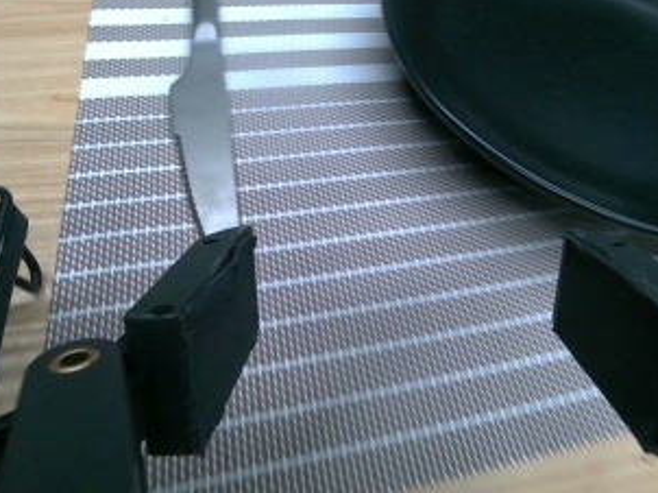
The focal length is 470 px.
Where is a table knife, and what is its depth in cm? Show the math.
Position in the image: (203, 134)
Endpoints: (171, 104), (227, 100)
Size in the image = sqrt((227 - 171)^2 + (104 - 100)^2) = 56 px
Physical size: about 2.1 cm
Depth = focal length * physical size / size in the image = 470 * 2.1 / 56 = 17.6 cm
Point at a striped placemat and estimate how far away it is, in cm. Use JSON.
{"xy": [358, 297], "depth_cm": 14.8}
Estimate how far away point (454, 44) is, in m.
0.205
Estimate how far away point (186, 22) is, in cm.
20.8
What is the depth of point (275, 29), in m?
0.213
